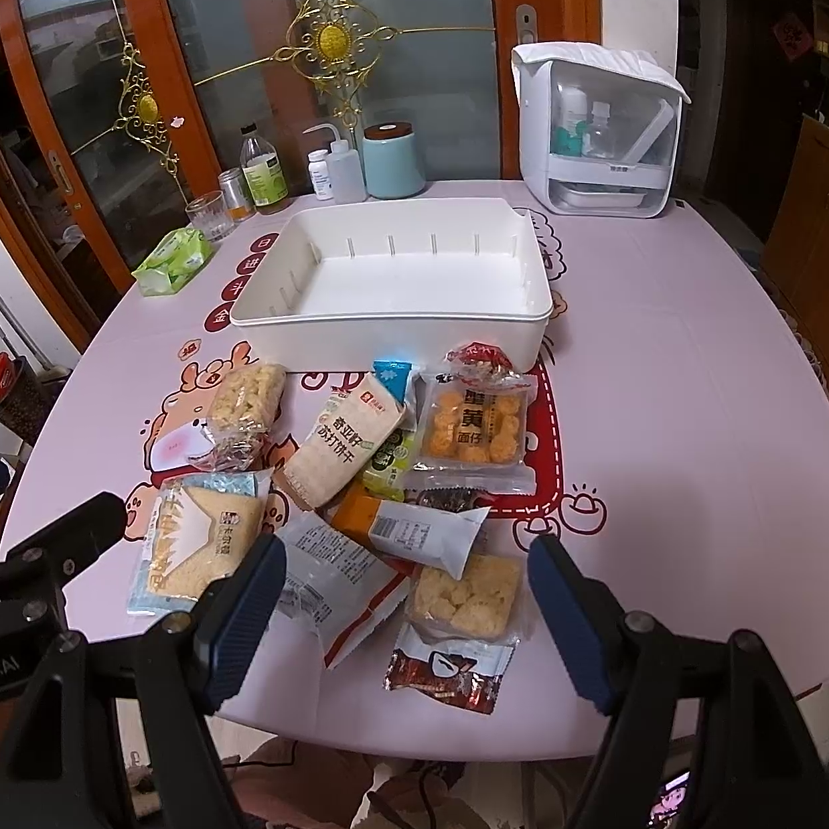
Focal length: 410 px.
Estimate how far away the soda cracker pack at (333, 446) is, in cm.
34.7
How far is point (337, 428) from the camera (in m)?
0.34
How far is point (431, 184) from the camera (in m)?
0.68
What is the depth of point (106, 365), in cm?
50.7
